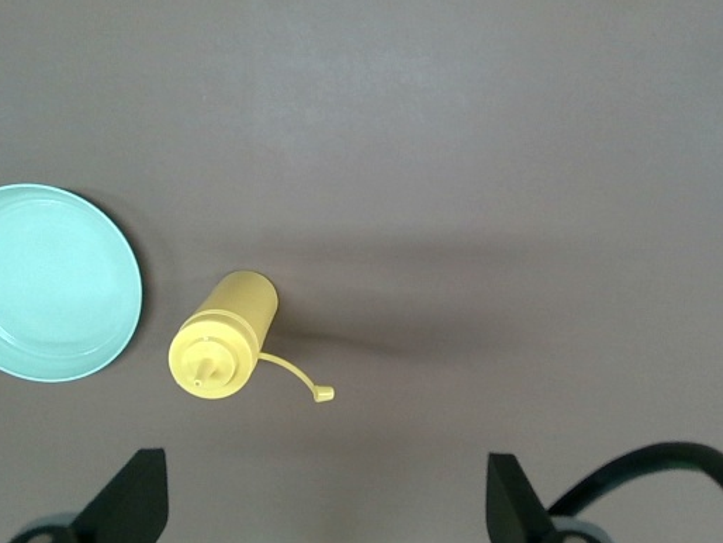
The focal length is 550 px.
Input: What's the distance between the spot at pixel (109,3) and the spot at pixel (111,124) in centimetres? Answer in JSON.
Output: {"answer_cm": 10.8}
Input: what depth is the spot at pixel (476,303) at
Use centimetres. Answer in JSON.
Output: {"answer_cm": 55.7}
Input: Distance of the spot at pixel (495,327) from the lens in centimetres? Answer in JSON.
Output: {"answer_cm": 56.3}
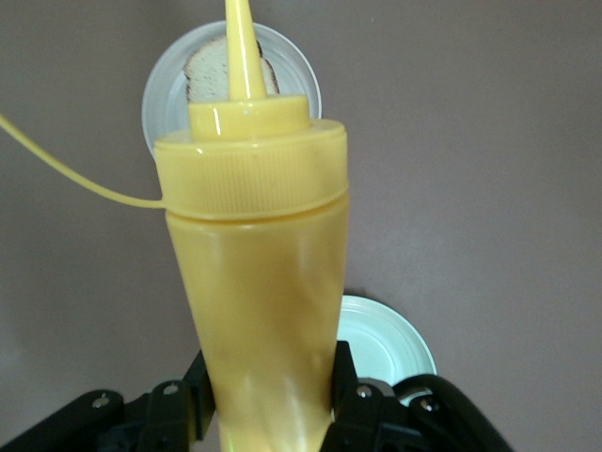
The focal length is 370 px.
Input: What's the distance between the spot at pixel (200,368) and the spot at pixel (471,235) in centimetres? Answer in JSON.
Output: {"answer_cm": 35.5}
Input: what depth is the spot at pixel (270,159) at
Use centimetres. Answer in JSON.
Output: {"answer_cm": 7.9}
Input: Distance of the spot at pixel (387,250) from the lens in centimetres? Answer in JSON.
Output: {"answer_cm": 40.9}
